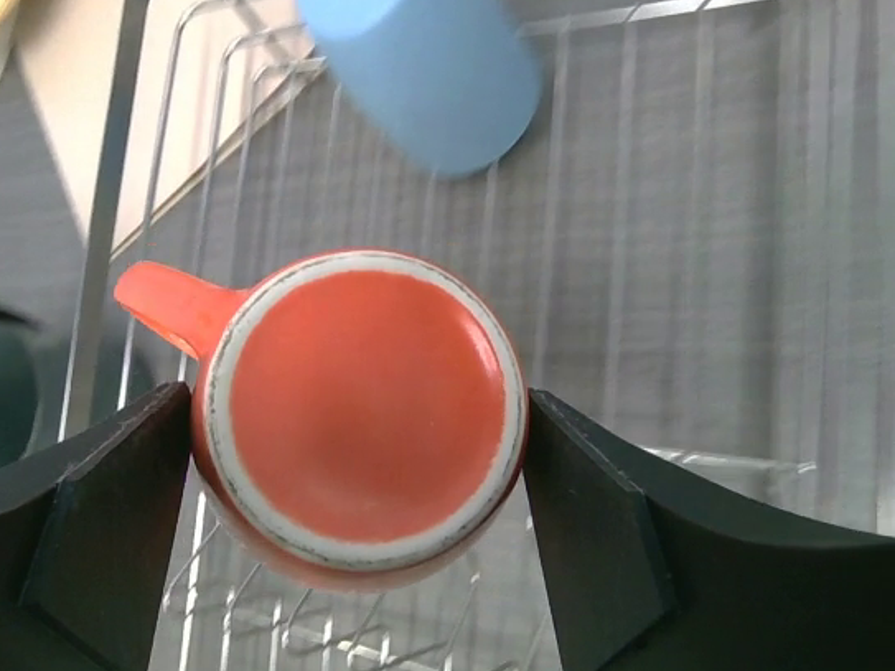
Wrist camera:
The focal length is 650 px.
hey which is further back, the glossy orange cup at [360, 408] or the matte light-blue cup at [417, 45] matte light-blue cup
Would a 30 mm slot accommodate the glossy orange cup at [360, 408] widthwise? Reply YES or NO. NO
